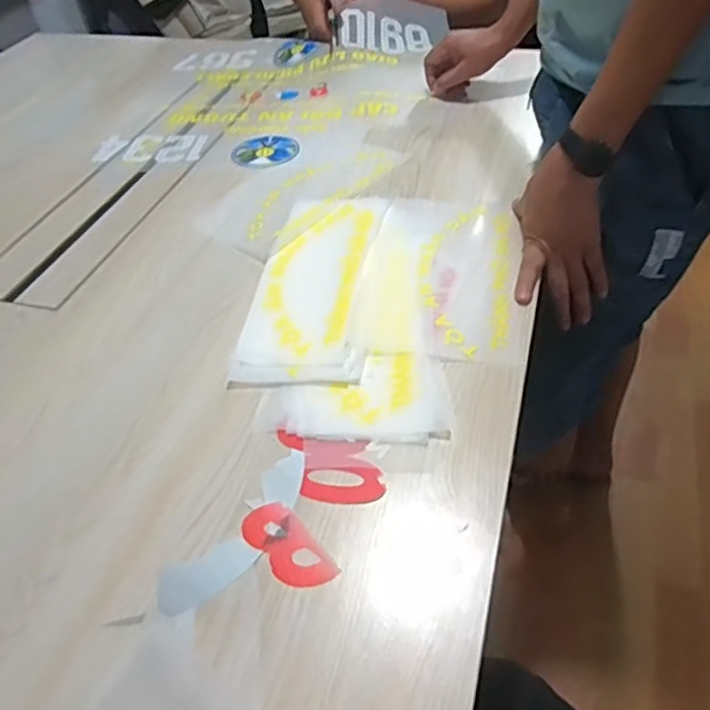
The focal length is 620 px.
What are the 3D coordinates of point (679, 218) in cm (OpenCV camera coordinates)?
(36.3, -15.3, 69.4)

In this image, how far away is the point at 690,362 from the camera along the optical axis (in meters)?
1.588

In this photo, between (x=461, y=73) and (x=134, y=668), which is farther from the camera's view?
(x=461, y=73)

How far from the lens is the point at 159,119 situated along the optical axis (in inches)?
43.44

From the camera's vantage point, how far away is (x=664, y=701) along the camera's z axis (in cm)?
104.7

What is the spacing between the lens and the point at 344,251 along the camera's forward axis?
2.423 ft

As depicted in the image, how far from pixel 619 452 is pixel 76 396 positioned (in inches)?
47.84

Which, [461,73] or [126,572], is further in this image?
[461,73]

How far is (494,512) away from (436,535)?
5.1 cm

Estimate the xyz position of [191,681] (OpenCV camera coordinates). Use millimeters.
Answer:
(-106, 213, 403)

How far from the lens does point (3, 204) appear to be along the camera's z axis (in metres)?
0.911

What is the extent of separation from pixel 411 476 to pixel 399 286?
240 mm

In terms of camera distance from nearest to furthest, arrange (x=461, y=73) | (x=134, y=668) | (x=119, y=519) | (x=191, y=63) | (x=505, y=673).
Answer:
(x=134, y=668)
(x=119, y=519)
(x=505, y=673)
(x=461, y=73)
(x=191, y=63)

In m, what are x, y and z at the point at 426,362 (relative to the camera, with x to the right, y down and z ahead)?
(0.070, 0.007, 0.607)

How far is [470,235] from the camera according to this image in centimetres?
77.5

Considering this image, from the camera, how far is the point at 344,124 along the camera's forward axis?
101.5cm

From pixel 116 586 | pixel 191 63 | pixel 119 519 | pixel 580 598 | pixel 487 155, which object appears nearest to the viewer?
pixel 116 586

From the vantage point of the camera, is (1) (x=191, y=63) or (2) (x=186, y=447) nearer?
(2) (x=186, y=447)

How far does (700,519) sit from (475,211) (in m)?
0.954

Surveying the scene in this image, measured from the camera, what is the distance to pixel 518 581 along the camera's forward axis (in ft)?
3.843

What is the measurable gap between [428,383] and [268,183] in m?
0.456

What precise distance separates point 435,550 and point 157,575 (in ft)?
0.692

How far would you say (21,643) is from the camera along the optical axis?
1.451 feet
